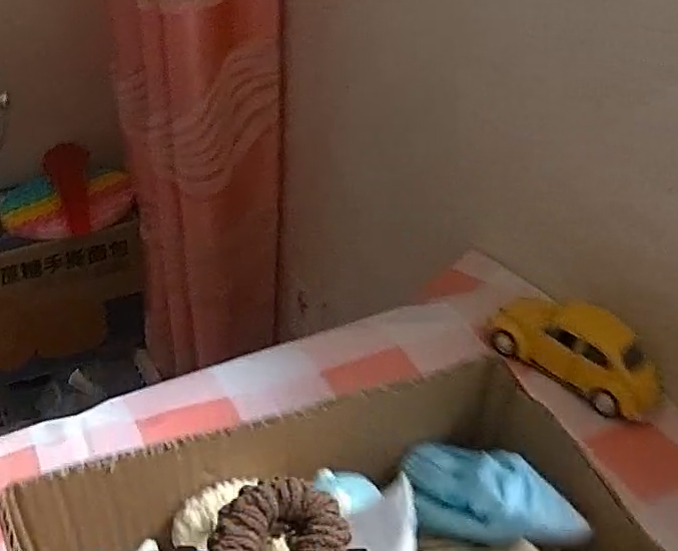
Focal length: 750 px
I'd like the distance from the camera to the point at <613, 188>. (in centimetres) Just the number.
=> 45.4
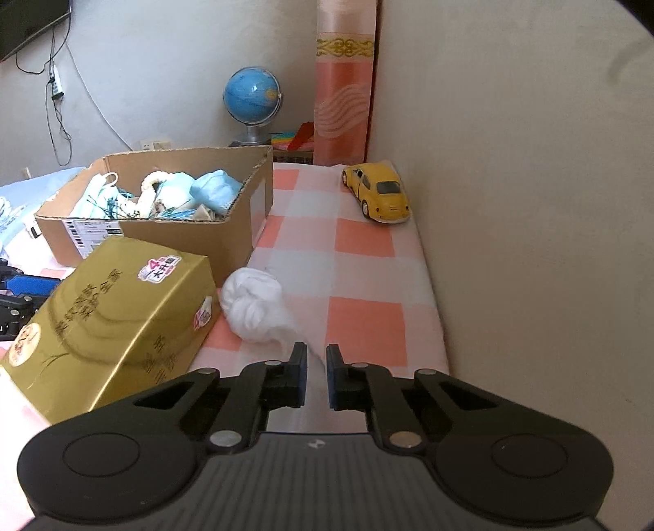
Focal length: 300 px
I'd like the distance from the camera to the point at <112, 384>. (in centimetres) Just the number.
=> 10.9
